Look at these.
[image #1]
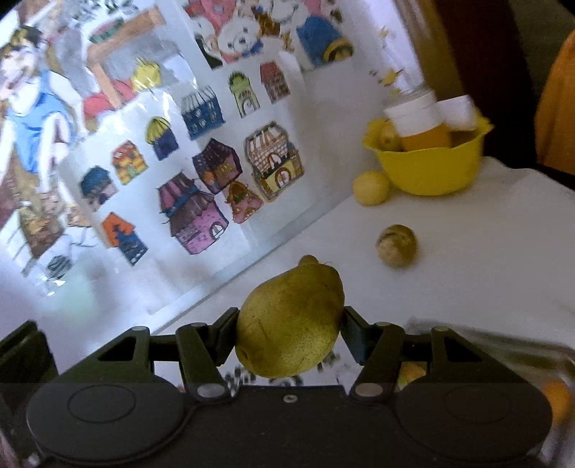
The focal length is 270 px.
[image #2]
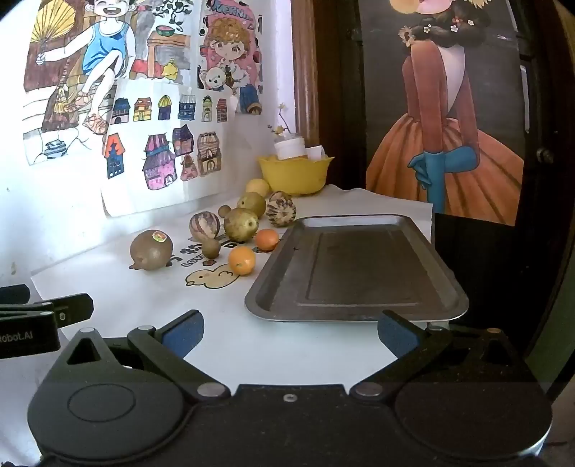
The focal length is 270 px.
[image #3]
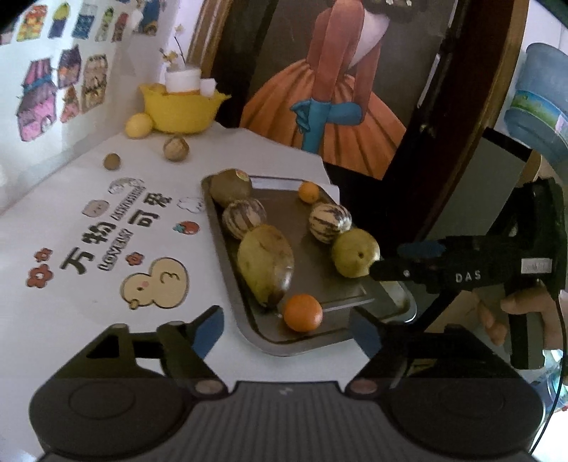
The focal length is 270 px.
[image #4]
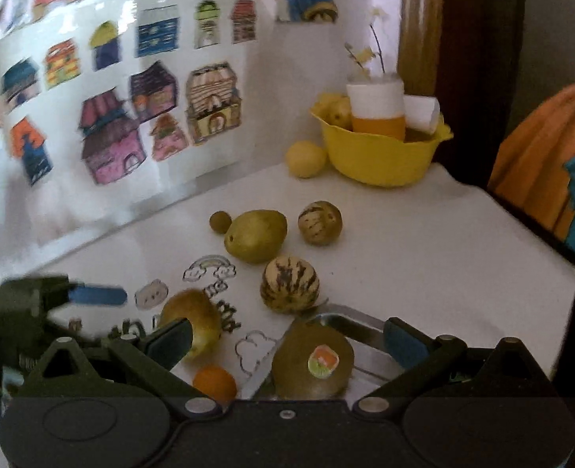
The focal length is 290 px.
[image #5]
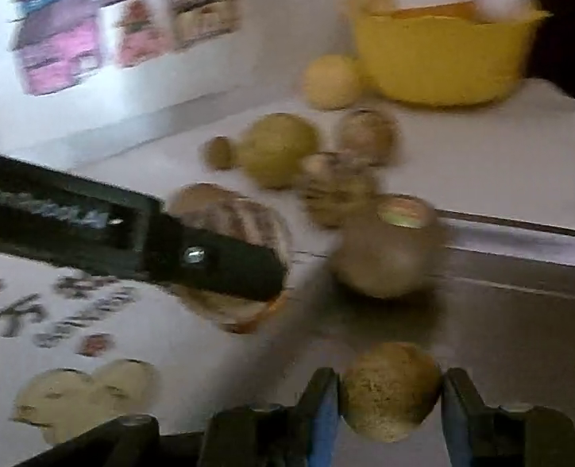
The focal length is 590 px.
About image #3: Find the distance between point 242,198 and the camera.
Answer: 12.7 in.
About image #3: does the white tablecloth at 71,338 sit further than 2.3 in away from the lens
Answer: Yep.
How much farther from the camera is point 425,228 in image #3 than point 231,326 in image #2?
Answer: 25.2 in.
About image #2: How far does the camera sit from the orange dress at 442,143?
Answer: 29.7 in.
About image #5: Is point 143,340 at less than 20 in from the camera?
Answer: Yep.
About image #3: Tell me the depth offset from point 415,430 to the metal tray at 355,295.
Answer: 9.3 in.
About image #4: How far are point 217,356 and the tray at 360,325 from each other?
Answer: 5.0 in.
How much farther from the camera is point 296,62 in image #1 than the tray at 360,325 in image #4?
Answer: 3.5 in.
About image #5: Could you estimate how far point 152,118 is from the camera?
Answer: 20.5 in.
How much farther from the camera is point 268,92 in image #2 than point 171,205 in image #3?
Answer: 16.1 in.
